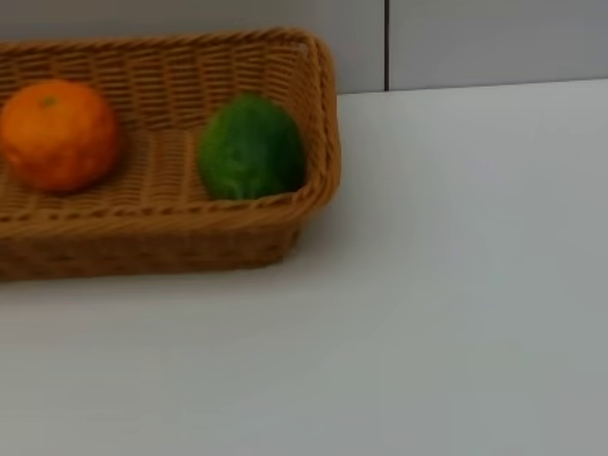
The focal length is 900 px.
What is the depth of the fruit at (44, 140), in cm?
54.2
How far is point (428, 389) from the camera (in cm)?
47.1
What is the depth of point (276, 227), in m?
0.49
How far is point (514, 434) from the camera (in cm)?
44.8
